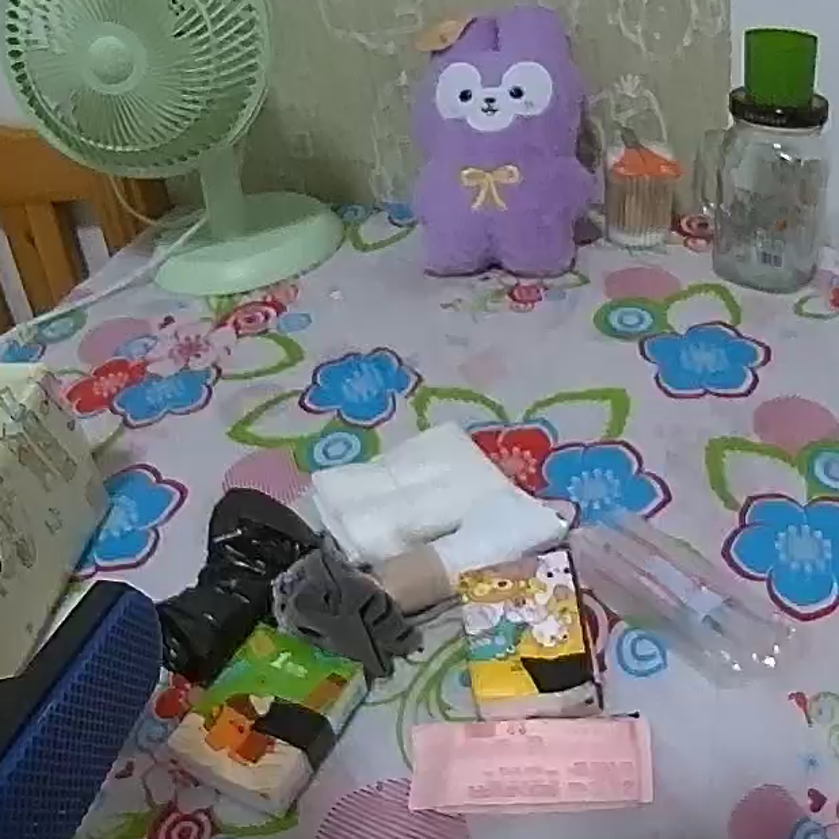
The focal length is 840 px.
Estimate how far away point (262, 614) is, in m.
0.343
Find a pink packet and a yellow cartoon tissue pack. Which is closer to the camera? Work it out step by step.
Pink packet: pixel (473, 765), depth: about 28.9 cm
Yellow cartoon tissue pack: pixel (526, 643), depth: about 32.1 cm
Compare the depths: 28.9 < 32.1
Closer to the camera: pink packet
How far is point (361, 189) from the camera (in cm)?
77.7
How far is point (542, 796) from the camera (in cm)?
27.8
